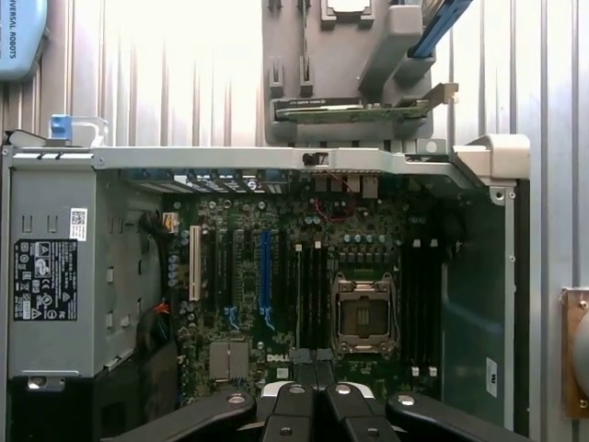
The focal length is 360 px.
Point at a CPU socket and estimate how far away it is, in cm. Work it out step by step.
Pixel: (363, 304)
Endpoints: (364, 281), (364, 353)
Span in the image = 353 - 281 = 72 px
Physical span: about 8.4 cm
Distance from the camera = focal length * physical span / span in the image = 360 * 8.4 / 72 = 42.0 cm
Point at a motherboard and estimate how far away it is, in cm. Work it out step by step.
Pixel: (314, 266)
Endpoints: (167, 291), (440, 283)
Span in the image = sqrt((440 - 167)^2 + (291 - 283)^2) = 273 px
Physical span: about 32.3 cm
Distance from the camera = focal length * physical span / span in the image = 360 * 32.3 / 273 = 42.6 cm
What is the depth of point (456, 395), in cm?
38.8
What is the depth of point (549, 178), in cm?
45.6
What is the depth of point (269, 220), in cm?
43.2
